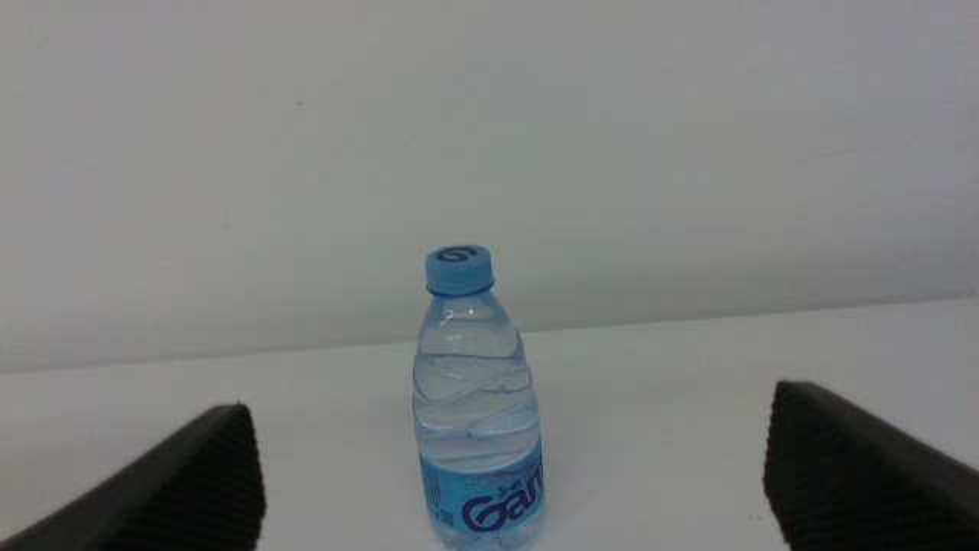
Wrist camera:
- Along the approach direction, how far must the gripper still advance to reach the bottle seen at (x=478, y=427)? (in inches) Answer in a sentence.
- In the pointing direction, the distance still to close between the jaws and the bottle seen at (x=478, y=427) is 7.0 in.
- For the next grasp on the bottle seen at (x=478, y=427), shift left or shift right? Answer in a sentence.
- In the photo, the bottle seen at (x=478, y=427) is found to the left of the gripper.
